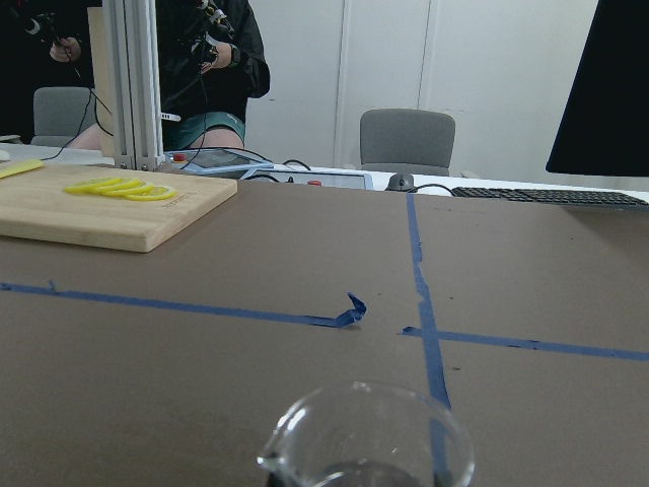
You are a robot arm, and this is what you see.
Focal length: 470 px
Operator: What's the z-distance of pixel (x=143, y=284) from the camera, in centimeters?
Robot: roughly 35.6 centimeters
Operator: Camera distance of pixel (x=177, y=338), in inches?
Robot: roughly 11.4 inches
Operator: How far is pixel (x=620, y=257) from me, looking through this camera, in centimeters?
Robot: roughly 47.4 centimeters
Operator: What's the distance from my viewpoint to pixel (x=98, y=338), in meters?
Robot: roughly 0.284 meters
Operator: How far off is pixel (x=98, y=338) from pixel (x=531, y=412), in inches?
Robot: roughly 9.8 inches
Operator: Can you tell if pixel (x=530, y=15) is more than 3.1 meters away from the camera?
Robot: no
